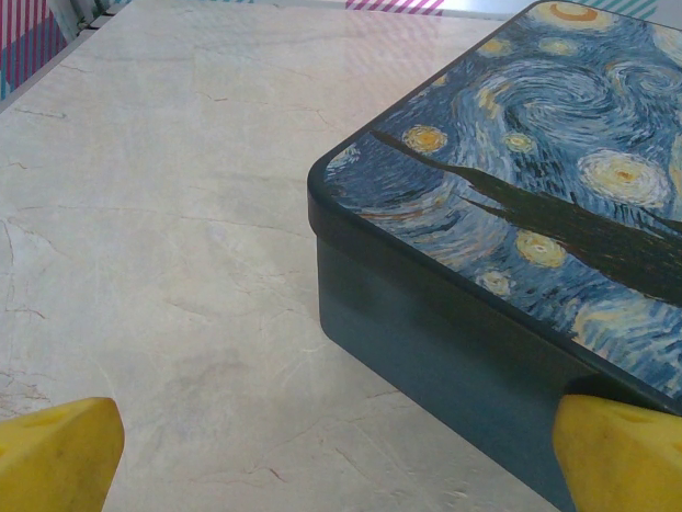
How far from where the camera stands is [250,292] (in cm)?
18.3

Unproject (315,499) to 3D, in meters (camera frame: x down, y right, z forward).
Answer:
(0.076, -0.008, 0.133)

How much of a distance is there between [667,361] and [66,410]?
0.384ft

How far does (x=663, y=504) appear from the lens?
0.218 feet

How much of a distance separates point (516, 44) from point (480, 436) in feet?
0.477

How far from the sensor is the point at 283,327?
17.2 cm

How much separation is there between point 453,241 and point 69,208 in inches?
7.77

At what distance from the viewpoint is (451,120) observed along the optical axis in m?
0.137

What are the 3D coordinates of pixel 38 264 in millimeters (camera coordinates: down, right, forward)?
(4, -137, 191)

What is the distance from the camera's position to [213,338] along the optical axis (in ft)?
0.553

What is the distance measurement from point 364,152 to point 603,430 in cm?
9.0

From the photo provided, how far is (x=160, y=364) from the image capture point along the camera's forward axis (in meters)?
0.161

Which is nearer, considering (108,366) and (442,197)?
(442,197)

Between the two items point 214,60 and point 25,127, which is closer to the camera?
point 25,127

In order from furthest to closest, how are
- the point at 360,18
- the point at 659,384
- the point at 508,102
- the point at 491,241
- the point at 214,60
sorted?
the point at 360,18
the point at 214,60
the point at 508,102
the point at 491,241
the point at 659,384

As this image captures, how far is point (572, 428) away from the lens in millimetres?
90

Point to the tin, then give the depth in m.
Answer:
(514, 214), 0.112 m

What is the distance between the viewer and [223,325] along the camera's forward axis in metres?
0.172
